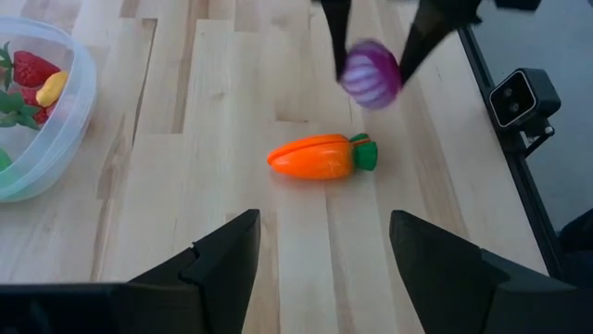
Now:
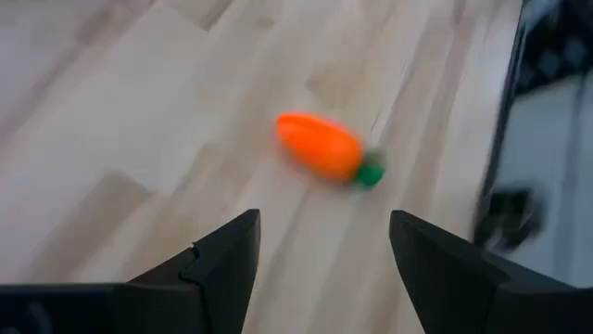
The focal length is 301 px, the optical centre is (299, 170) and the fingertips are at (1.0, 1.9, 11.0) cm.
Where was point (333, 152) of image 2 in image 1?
[326, 159]
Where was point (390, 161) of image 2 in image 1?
[383, 135]
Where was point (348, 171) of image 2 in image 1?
[347, 166]
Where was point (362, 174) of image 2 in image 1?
[360, 163]
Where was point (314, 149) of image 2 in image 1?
[309, 166]
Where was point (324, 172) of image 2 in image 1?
[329, 177]
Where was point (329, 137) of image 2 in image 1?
[317, 149]
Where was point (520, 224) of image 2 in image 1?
[533, 99]
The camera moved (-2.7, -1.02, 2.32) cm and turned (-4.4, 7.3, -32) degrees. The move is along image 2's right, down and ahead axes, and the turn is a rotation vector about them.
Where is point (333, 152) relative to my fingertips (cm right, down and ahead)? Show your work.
Same point in image 1: (326, 159)
Lens distortion: small
Without the rotation = (326, 159) rotated by (4.4, -7.3, 32) degrees = (298, 143)
Shift in x = 298 − 333 = -35 px
Pixels from centre = 298 − 299 = -1 px
Depth = (focal length × move right − pixels from centre × move ahead) ÷ shift = (301 × (-2.7) − (-1) × 2.32) ÷ (-35) = (-812.7 − (-2.32)) ÷ (-35) = -810.38 ÷ (-35) = 23.2 cm
Right of the camera = (x − centre x) × depth ÷ focal length = (333 − 299) × 23.2 ÷ 301 = 2.6 cm
Down from the camera = (y − centre y) × depth ÷ focal length = (152 − 170) × 23.2 ÷ 301 = -1.4 cm
From the fingertips = (right, down, depth) − fingertips = (2.6, -1.4, 23.2) − (1.0, 1.9, 11.0) = (1.6, -3.3, 12.2) cm
If I closed now, would that point be between the fingertips? no
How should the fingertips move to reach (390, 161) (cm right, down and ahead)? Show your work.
Same point in image 1: (383, 135)
Lens distortion: small
Without the rotation = (383, 135) rotated by (4.4, -7.3, 32) degrees = (357, 153)
Shift in x = 357 − 390 = -33 px
Pixels from centre = 357 − 299 = 58 px
Depth = (focal length × move right − pixels from centre × move ahead) ÷ shift = (301 × (-2.7) − 58 × 2.32) ÷ (-33) = (-812.7 − 134.56) ÷ (-33) = -947.26 ÷ (-33) = 28.7 cm
Right of the camera = (x − centre x) × depth ÷ focal length = (390 − 299) × 28.7 ÷ 301 = 8.7 cm
Down from the camera = (y − centre y) × depth ÷ focal length = (161 − 170) × 28.7 ÷ 301 = -0.9 cm
From the fingertips = (right, down, depth) − fingertips = (8.7, -0.9, 28.7) − (1.0, 1.9, 11.0) = (7.7, -2.8, 17.7) cm
If I closed now, would that point be between the fingertips? no
